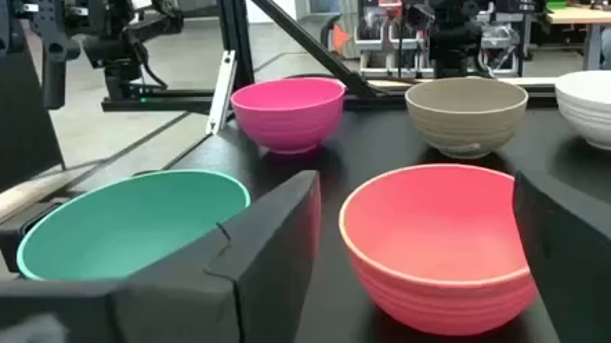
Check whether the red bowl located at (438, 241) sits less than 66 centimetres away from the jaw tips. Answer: yes
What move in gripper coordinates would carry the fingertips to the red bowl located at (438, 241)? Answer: 4.3 centimetres right, 16.8 centimetres down, 20.5 centimetres forward
